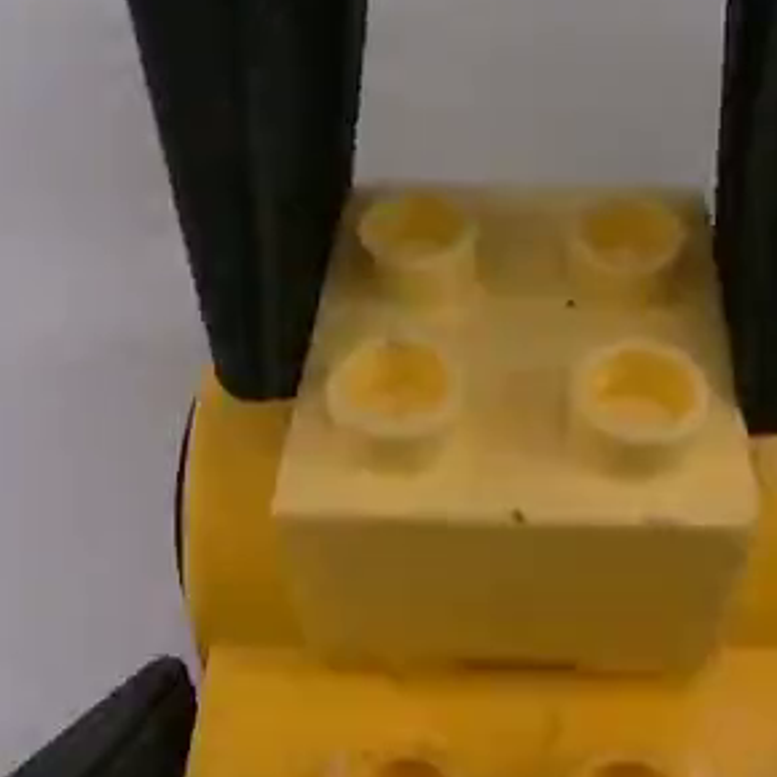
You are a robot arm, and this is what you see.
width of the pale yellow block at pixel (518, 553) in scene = 31mm.
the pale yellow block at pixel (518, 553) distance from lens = 69mm.
